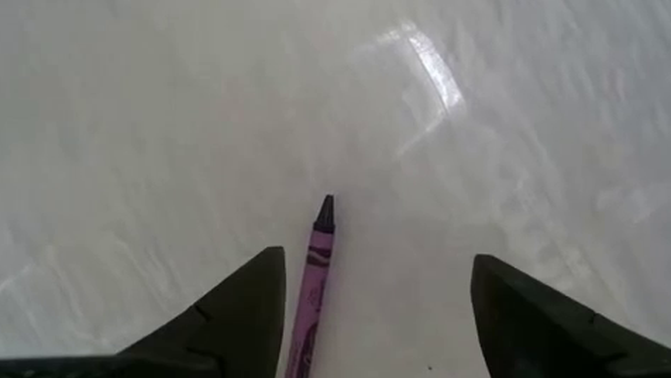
distance from camera to the spot at pixel (615, 272)? Tell me briefly.
Roughly 15.9 centimetres from the viewpoint.
From the camera, how far is the spot at pixel (171, 179)? Tell me briefly.
It's about 16.7 centimetres away.
the camera and the spot at pixel (611, 119) more than 10 centimetres apart? (Y/N)
Y
In this photo, does the spot at pixel (99, 86) lie less than 30 centimetres from the point the shot was taken from? (Y/N)
Y
Guess how far the spot at pixel (271, 153) is from the lens. Tell me briefly.
Approximately 16.5 centimetres.
How much distance lies between the spot at pixel (615, 272) and the spot at pixel (99, 86), point to point? Tell me briefly.
It comes to 20.0 centimetres.
